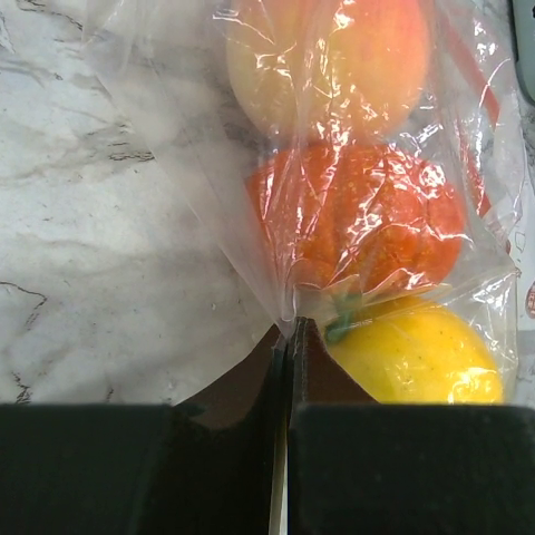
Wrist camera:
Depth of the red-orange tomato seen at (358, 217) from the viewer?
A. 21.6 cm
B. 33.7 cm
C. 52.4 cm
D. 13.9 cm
D
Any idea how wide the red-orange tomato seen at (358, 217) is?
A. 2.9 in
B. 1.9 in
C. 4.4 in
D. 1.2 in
B
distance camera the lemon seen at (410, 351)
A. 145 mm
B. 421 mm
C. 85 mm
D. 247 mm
A
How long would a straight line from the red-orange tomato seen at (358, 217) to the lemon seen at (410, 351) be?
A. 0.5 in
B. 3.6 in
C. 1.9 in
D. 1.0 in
C
